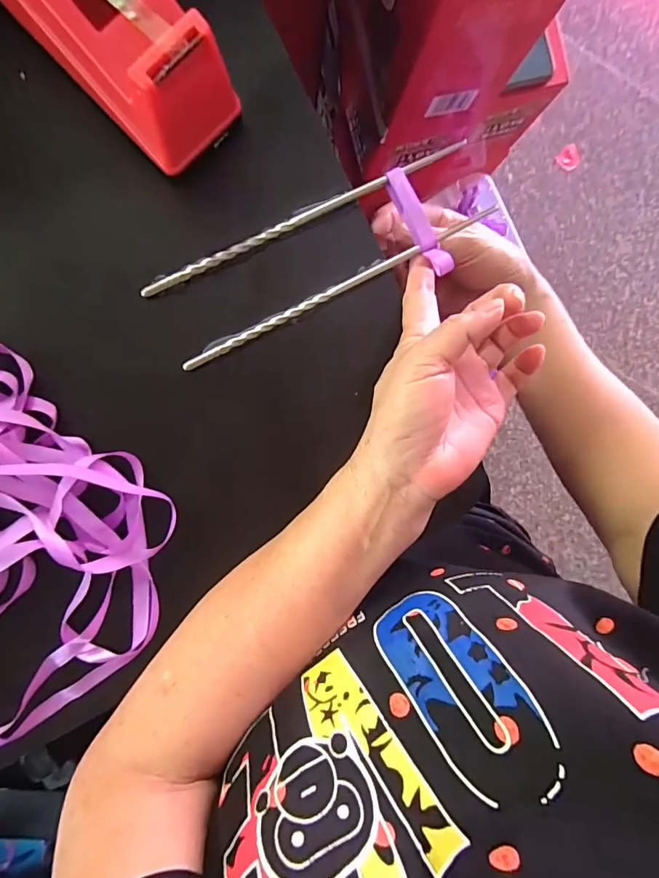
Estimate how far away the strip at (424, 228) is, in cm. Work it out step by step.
Endpoints: (388, 171), (446, 274)
Physical size: about 7.4 cm
Size in pixels = sqrt((446 - 388)^2 + (274 - 171)^2) = 118 px
Focal length: about 450 px
Depth = focal length * physical size / size in pixels = 450 * 7.4 / 118 = 28.2 cm
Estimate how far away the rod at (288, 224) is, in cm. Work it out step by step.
Endpoints: (141, 296), (464, 140)
Physical size: about 22.2 cm
Size in pixels = sqrt((464 - 141)^2 + (296 - 140)^2) = 359 px
Depth = focal length * physical size / size in pixels = 450 * 22.2 / 359 = 27.8 cm
